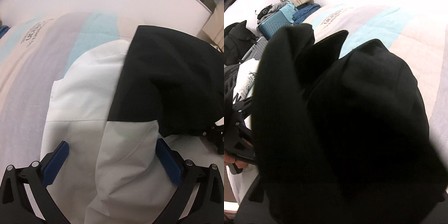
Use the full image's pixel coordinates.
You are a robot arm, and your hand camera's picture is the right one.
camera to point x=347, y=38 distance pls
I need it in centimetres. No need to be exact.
Around 29 cm.
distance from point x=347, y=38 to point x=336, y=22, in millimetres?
approx 185 mm
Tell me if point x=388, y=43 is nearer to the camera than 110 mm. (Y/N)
N
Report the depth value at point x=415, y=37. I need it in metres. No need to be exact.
The depth is 0.20 m.
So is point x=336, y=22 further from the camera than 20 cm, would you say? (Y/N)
Y
